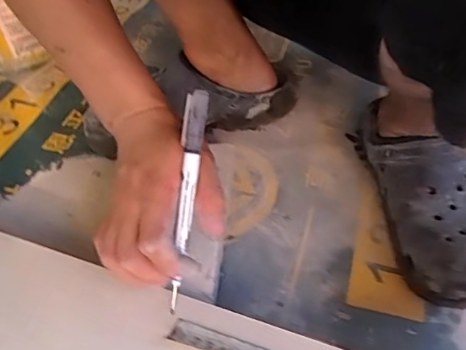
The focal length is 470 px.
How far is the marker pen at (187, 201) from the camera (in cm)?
34.4
